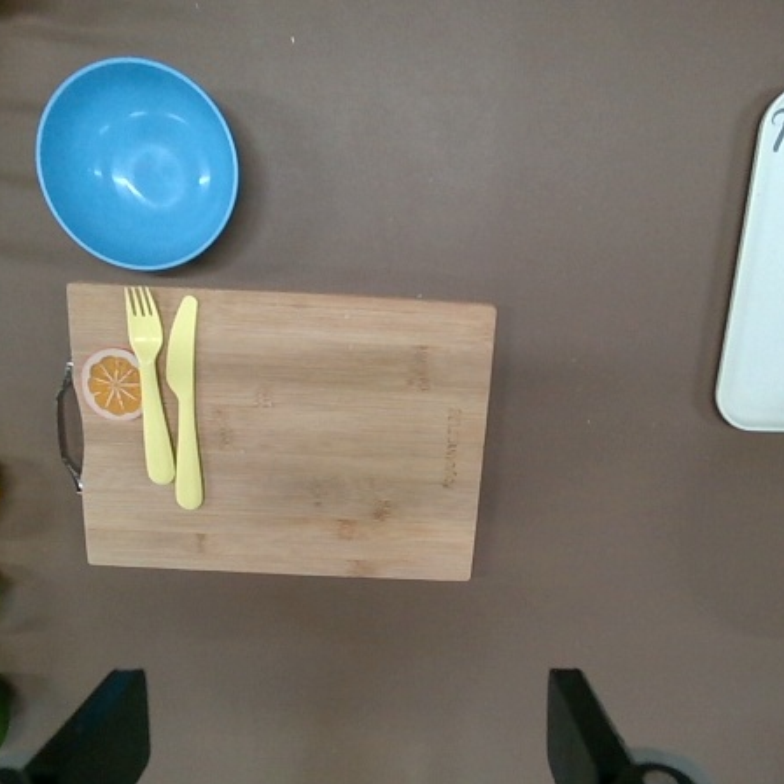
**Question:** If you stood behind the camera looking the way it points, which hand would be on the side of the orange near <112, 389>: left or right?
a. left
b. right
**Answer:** a

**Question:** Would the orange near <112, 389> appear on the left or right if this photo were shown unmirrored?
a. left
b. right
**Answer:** a

